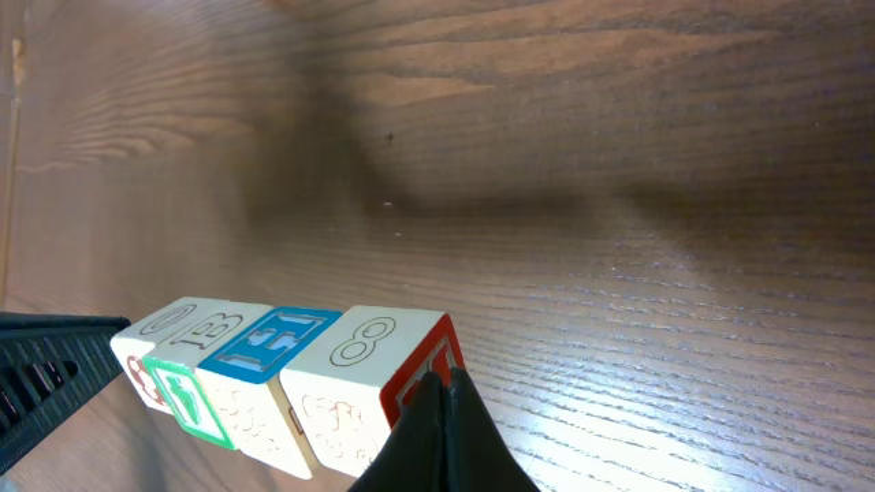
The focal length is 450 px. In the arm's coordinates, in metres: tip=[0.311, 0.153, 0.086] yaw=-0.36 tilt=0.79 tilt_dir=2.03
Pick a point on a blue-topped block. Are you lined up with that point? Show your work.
Blue-topped block: pixel (250, 360)
Where the gripper would land if it went straight down: (579, 350)
Gap right in the picture ≈ -0.044 m
Gap up in the picture ≈ 0.007 m, after correcting for the viewing angle (in raw pixels, the point is below the landing spot)
Picture right, in the arm's axes = (cos(yaw), sin(yaw)) = (cos(-0.36), sin(-0.36)) = (0.936, -0.352)
Picture up, in the arm's axes = (-sin(yaw), cos(yaw)) = (0.352, 0.936)
Move = gap right · picture right + gap up · picture up = -0.044 · (0.936, -0.352) + 0.007 · (0.352, 0.936) = (-0.039, 0.022) m
Goal = tip + move = (0.311, 0.153) + (-0.039, 0.022) = (0.272, 0.175) m
Distance to move = √((-0.039)² + 0.022²) = 0.045 m
Lined up (within 0.02 m)? 0.045 ≥ 0.02, so no
